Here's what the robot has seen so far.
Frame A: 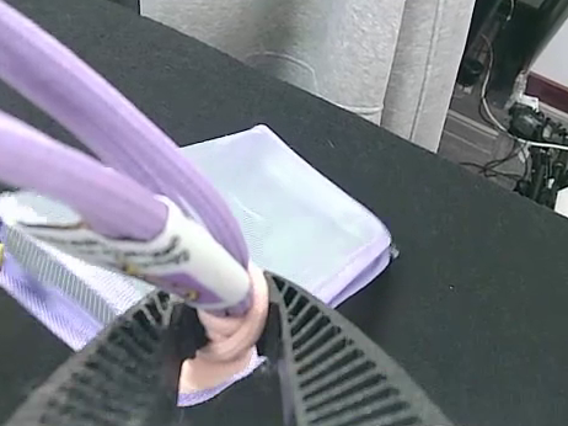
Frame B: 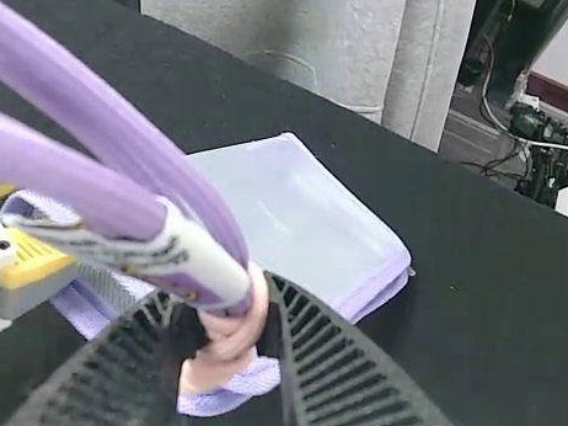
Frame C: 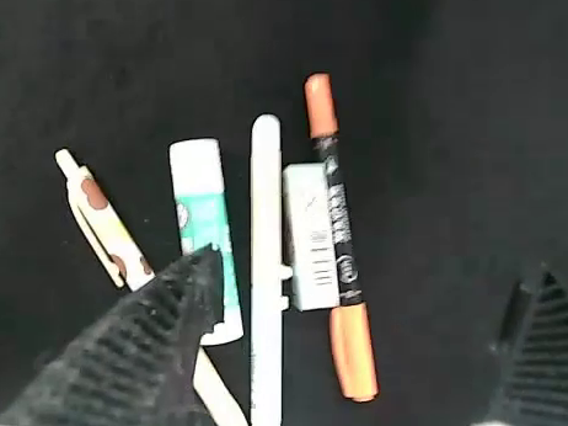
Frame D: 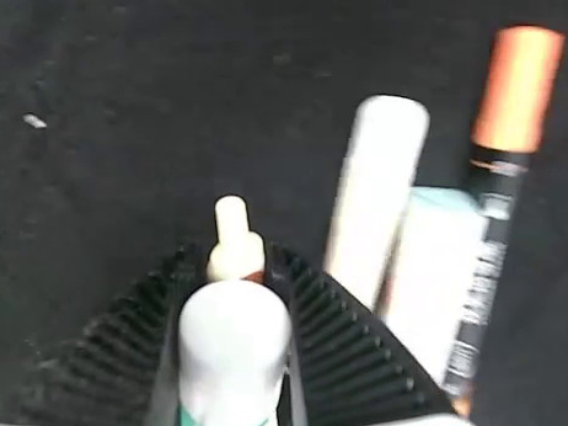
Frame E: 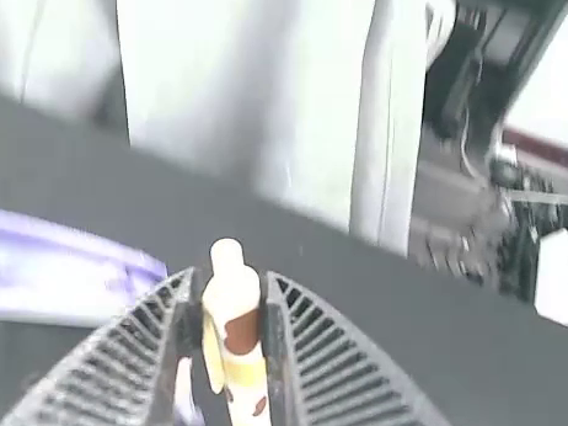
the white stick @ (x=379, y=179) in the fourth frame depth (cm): 14.2
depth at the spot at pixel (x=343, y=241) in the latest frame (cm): 47.3
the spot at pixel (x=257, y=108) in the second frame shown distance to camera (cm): 39.2
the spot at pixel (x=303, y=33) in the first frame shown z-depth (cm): 59.8
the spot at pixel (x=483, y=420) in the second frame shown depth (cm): 30.7
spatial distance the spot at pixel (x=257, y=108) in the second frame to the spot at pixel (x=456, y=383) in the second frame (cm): 21.6
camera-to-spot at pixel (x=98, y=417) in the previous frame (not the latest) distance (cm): 8.5
